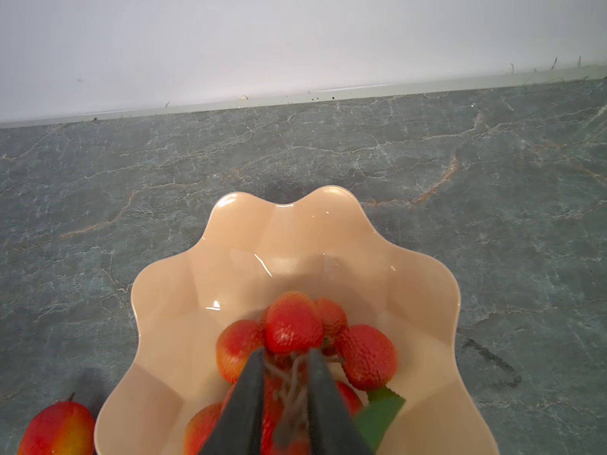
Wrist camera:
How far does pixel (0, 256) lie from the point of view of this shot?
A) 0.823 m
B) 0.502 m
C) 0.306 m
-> C
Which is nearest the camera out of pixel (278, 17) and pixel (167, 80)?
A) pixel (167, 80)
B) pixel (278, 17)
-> B
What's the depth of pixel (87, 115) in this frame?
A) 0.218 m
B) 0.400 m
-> B
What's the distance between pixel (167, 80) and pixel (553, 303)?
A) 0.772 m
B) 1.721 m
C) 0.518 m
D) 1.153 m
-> C
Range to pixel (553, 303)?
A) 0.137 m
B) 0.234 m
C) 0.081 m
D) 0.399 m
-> B
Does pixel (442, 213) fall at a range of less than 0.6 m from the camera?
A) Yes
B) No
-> A
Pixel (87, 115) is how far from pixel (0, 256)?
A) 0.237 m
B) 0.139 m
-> A
